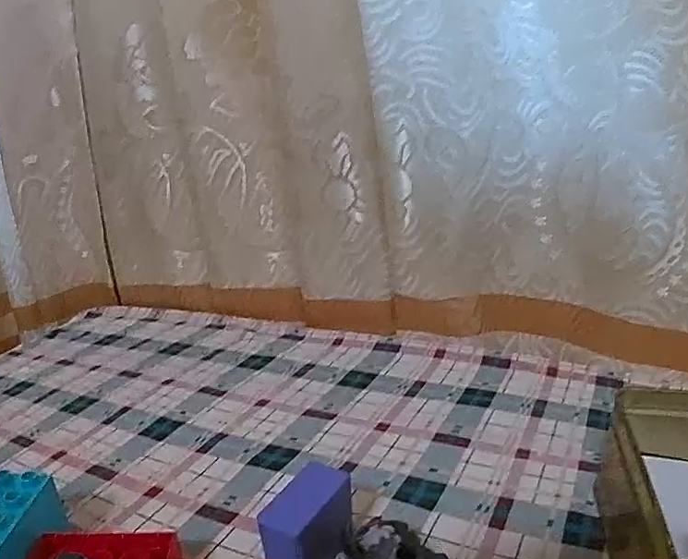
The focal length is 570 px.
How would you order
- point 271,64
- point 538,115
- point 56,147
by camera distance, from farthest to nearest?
point 56,147 → point 271,64 → point 538,115

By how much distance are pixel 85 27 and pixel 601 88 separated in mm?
450

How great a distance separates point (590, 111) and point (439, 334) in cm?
20.8

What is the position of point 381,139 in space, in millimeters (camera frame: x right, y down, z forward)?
(29, -103, 408)

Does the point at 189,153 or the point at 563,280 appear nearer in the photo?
the point at 563,280

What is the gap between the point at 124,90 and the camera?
0.489m

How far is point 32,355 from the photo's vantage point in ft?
1.553

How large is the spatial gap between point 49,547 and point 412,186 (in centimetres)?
33.2

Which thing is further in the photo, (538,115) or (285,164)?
(285,164)

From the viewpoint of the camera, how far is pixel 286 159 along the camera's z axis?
0.453 m

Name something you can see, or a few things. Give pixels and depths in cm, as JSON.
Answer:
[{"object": "brassy metal tin", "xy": [625, 499], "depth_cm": 19.9}, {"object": "woven plaid tablecloth", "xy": [243, 443], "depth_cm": 31.1}, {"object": "matt purple block", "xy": [305, 527], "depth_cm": 18.6}]

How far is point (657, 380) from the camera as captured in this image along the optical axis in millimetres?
364

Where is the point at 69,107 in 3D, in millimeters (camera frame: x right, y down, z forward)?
(-266, -189, 516)

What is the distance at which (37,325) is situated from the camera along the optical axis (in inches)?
23.66

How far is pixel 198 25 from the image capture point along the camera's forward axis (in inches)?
17.34

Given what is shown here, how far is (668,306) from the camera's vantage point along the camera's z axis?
1.191ft

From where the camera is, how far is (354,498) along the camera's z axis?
25.4 cm

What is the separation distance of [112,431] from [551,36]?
1.339 feet
